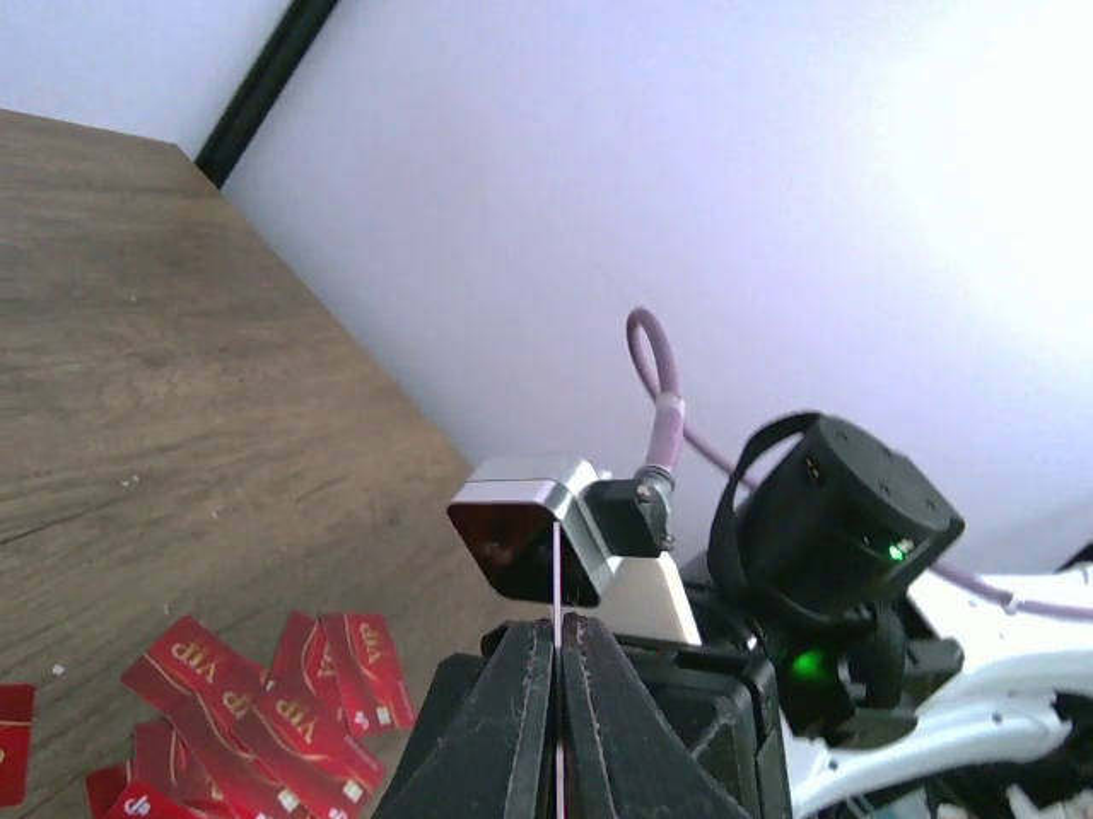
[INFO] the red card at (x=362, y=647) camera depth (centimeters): 46
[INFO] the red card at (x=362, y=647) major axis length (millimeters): 81
